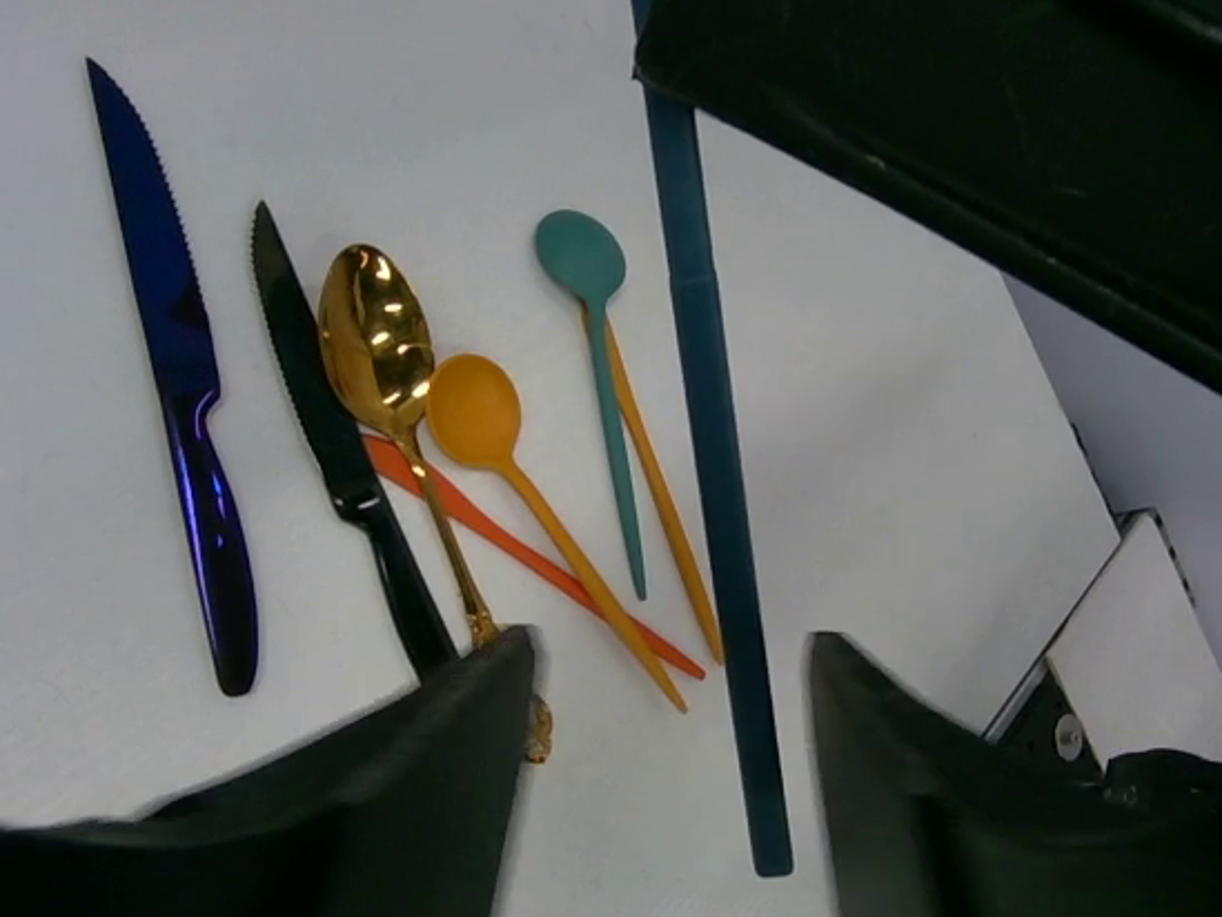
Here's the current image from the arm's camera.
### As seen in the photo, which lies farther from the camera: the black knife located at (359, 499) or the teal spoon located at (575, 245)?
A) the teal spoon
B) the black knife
A)

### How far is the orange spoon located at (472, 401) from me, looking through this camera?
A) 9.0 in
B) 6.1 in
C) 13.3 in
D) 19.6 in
C)

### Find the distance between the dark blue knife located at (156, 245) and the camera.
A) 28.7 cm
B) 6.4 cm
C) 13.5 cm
A)

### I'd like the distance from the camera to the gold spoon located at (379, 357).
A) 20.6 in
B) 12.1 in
B)

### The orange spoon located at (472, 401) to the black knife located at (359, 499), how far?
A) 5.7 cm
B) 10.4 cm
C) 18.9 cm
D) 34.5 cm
A)

